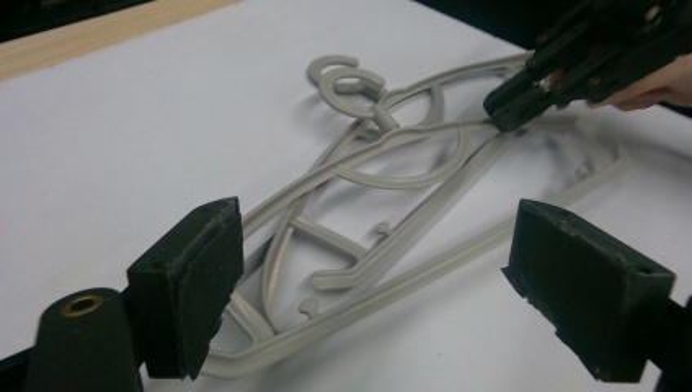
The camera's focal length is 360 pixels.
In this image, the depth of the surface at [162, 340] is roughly 66 millimeters.
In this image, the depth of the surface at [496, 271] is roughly 231 millimeters.
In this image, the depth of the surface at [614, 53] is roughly 237 millimeters.
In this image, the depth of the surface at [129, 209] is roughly 225 millimeters.
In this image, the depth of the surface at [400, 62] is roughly 379 millimeters.
